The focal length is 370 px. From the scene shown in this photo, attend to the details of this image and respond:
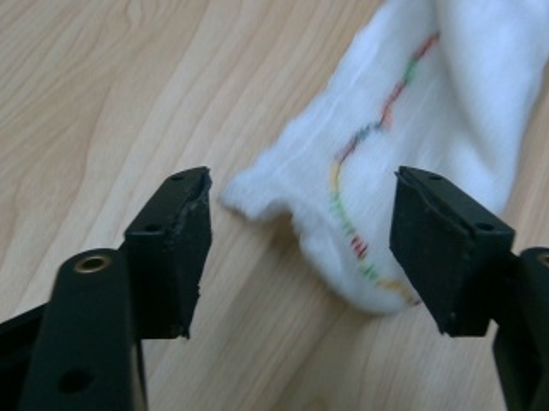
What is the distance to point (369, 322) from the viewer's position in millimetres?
119

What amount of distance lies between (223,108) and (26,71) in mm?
93

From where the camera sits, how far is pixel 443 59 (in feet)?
0.49

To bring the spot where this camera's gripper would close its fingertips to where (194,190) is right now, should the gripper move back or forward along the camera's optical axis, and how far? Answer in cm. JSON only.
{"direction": "back", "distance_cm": 2.0}

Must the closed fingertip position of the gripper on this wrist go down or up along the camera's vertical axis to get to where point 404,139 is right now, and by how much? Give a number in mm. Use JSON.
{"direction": "up", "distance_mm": 26}

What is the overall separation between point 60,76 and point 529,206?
19.9 centimetres

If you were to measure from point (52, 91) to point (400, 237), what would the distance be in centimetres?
15.6

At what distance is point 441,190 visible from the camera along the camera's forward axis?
0.287 feet

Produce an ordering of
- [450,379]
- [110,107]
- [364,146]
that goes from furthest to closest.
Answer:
[110,107]
[364,146]
[450,379]

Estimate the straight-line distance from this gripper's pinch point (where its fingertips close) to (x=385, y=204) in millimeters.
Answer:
28

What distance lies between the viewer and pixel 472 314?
7.6cm

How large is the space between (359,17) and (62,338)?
0.18m

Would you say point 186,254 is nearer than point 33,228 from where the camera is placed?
Yes

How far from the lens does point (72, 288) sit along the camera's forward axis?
6.6cm

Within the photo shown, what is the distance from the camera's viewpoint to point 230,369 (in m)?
0.12

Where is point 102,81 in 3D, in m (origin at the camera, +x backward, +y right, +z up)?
(-0.164, -0.076, 0.055)

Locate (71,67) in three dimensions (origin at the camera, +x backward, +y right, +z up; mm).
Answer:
(-167, -91, 62)

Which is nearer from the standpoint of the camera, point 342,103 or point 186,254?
point 186,254

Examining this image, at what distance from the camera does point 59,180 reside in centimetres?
14.4

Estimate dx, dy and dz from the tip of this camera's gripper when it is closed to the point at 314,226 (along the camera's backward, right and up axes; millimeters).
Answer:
(-5, 2, -5)

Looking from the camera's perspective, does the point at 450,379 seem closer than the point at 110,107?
Yes

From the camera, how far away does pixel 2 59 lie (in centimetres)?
17.1

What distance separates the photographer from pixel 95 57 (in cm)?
16.9

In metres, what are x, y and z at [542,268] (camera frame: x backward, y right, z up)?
(-0.067, 0.049, -0.011)

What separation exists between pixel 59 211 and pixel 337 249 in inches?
4.04

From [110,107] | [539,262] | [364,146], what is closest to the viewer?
[539,262]

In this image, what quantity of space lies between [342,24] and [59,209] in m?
0.15
